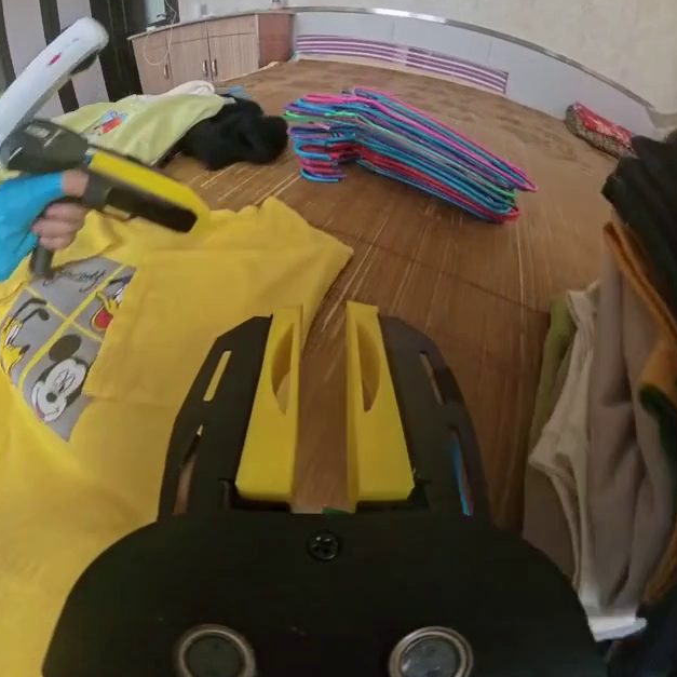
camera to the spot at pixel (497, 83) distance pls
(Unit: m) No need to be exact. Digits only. 1.41
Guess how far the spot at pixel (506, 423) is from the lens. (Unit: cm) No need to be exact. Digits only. 28
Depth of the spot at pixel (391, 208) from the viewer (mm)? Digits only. 468
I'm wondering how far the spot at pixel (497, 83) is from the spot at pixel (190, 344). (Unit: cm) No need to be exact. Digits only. 238
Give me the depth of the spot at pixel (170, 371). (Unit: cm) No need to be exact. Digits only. 26
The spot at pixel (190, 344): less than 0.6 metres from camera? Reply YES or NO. YES
